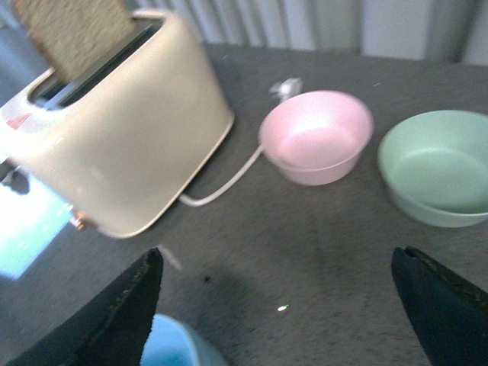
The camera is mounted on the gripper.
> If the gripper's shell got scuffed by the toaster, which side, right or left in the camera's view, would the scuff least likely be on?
Right.
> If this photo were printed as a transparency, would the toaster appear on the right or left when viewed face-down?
Right.
